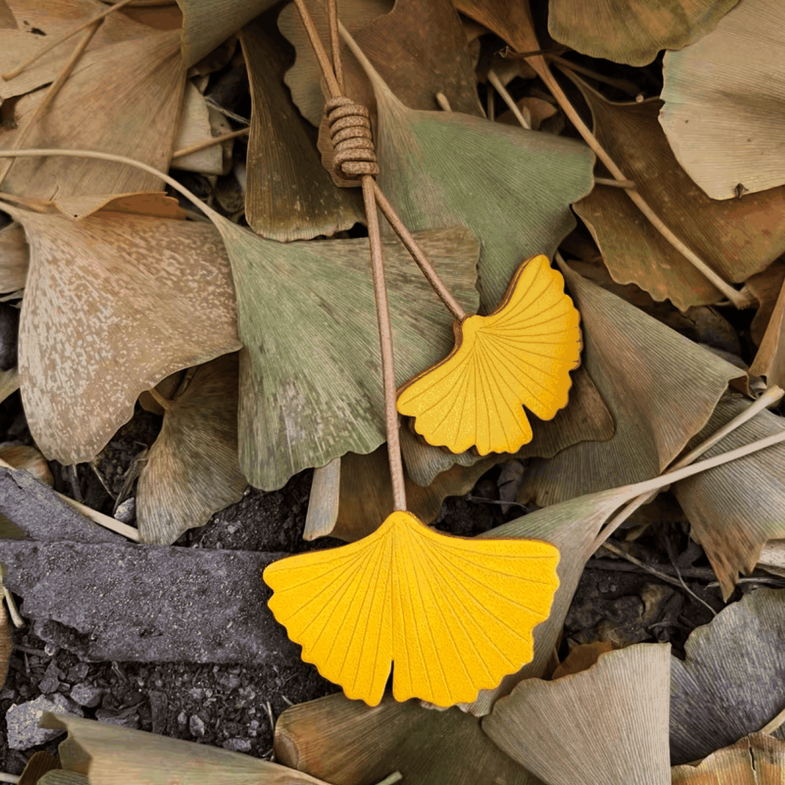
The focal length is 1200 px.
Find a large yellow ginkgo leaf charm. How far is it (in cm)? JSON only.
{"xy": [417, 610], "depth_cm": 23.4}
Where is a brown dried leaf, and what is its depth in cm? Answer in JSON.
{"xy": [114, 320], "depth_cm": 24.3}
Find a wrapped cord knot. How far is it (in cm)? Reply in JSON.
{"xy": [350, 138], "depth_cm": 24.1}
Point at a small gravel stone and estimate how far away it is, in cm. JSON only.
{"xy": [31, 718], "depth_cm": 25.2}
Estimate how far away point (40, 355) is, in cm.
24.6
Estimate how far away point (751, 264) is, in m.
0.258
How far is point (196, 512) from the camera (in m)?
0.257
